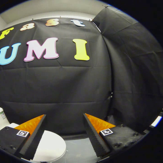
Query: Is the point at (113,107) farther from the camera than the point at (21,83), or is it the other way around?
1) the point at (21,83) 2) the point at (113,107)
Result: 2
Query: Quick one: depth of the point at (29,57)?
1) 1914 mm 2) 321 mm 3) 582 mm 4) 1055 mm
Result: 3
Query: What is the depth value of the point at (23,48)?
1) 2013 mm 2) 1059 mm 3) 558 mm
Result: 3
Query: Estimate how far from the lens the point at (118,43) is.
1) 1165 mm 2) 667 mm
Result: 2
